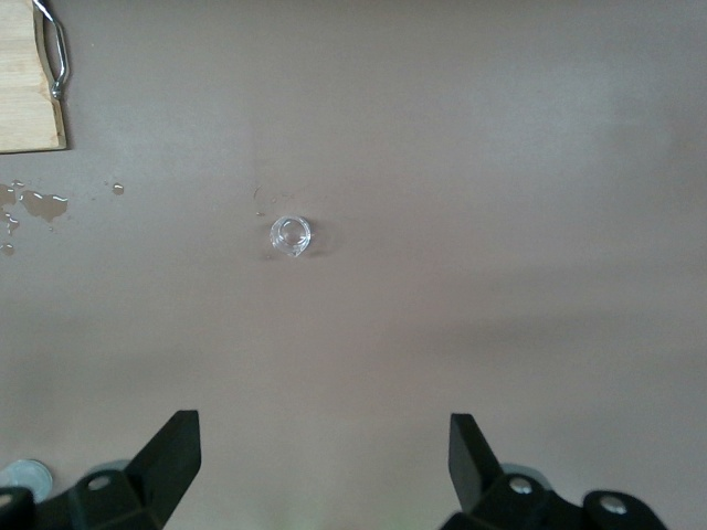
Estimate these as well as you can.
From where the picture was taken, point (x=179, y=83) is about 0.542 metres away.
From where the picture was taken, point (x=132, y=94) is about 0.543 metres away.
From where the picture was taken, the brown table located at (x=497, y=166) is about 0.580 metres away.
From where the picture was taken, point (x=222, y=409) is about 0.628 metres away.
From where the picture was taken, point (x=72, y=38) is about 0.528 metres away.
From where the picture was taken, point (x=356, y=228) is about 0.587 metres away.
